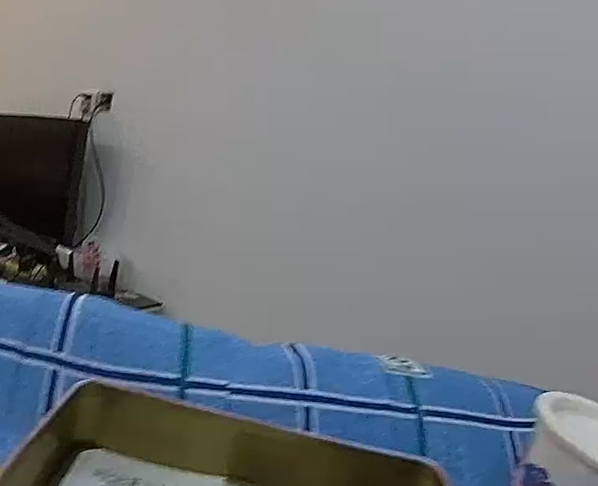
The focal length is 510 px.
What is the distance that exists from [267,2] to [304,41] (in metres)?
0.20

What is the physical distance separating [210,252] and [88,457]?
1276 mm

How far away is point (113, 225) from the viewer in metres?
1.69

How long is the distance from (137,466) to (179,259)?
1.34 m

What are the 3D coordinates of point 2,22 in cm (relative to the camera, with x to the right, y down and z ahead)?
(-142.1, -121.9, 211.3)

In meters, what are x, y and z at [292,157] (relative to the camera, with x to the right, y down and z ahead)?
(-0.014, -0.234, 1.381)

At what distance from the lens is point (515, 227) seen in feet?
3.64

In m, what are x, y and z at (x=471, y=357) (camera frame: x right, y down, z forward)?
(0.416, 0.256, 1.152)

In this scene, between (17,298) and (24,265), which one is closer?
(17,298)

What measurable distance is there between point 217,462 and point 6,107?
92.61 inches

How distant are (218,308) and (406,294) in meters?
0.57

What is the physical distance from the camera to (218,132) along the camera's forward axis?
1496 millimetres

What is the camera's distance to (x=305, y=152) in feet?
4.48

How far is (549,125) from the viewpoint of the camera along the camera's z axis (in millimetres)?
1063

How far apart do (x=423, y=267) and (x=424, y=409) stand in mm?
920

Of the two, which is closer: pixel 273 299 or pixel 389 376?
pixel 389 376

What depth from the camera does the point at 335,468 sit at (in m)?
0.26

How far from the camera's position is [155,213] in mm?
1603

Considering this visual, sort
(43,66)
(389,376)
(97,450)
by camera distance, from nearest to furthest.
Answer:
(97,450) < (389,376) < (43,66)

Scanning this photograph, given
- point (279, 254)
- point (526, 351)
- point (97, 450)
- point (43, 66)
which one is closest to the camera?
point (97, 450)

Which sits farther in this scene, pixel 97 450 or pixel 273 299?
pixel 273 299

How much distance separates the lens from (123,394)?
0.806 feet

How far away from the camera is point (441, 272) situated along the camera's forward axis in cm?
119.1
